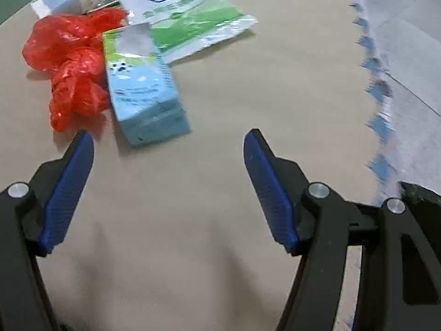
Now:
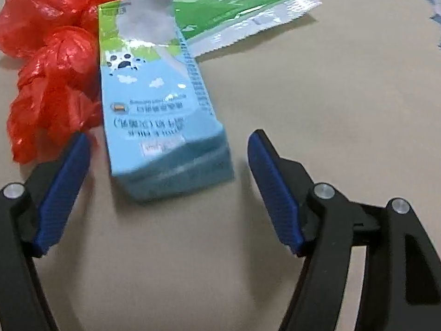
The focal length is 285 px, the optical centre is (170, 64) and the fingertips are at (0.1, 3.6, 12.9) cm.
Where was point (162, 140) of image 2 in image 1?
[145, 105]
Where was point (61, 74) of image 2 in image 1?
[83, 75]
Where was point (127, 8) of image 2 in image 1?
[122, 34]
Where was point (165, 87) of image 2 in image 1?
[147, 80]
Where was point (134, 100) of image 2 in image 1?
[129, 88]
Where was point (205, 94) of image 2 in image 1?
[172, 84]
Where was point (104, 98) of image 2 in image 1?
[110, 88]
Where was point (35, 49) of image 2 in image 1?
[59, 63]
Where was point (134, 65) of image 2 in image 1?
[128, 69]
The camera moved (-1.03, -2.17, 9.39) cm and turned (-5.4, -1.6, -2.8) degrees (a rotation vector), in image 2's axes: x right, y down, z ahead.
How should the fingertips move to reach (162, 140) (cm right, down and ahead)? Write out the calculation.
Same point in image 1: (145, 105)
Lens distortion: small
Without the rotation = (145, 105) rotated by (5.4, 1.6, 2.8) degrees = (152, 77)
Disparity in y = 77 − 140 = -63 px
Pixels from centre = 77 − 64 = 13 px
Depth = (focal length × move down − pixels from centre × move ahead) / disparity = (285 × (-2.17) − 13 × 9.39) / (-63) = (-618.45 − 122.07) / (-63) = -740.52 / (-63) = 11.8 cm
Right of the camera = (x − centre x) × depth / focal length = (162 − 170) × 11.8 / 285 = -0.3 cm
Down from the camera = (y − centre y) × depth / focal length = (140 − 64) × 11.8 / 285 = 3.1 cm
Offset = (right, down, depth) − fingertips = (-0.3, 3.1, 11.8) − (0.1, 3.6, 12.9) = (-0.4, -0.5, -1.1) cm
Would the fingertips close on that exact spot? yes
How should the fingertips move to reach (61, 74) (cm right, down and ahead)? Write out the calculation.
Same point in image 1: (83, 75)
Lens distortion: small
Without the rotation = (83, 75) rotated by (5.4, 1.6, 2.8) degrees = (92, 44)
Disparity in x = 92 − 61 = 31 px
Pixels from centre = 92 − 170 = -78 px
Depth = (focal length × move right − pixels from centre × move ahead) / disparity = (285 × (-1.03) − (-78) × 9.39) / 31 = (-293.55 − (-732.42)) / 31 = 438.87 / 31 = 14.2 cm
Right of the camera ≈ -5.7 cm
Down from the camera ≈ 0.5 cm
Offset = (right, down, depth) − fingertips = (-5.7, 0.5, 14.2) − (0.1, 3.6, 12.9) = (-5.8, -3.1, 1.3) cm
Would the fingertips close on that exact spot? no
